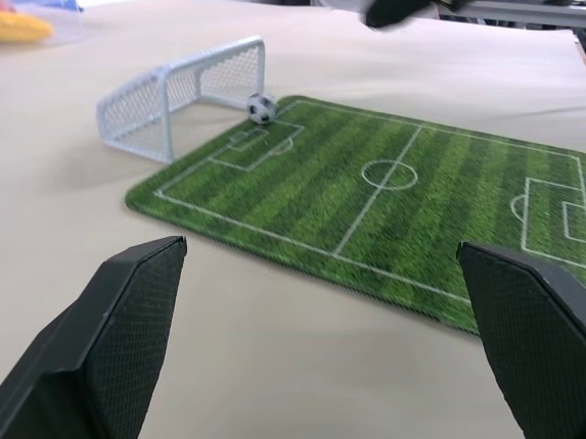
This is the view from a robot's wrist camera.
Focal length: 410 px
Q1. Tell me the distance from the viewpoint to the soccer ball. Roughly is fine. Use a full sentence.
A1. The camera is separated from the soccer ball by 0.31 meters.

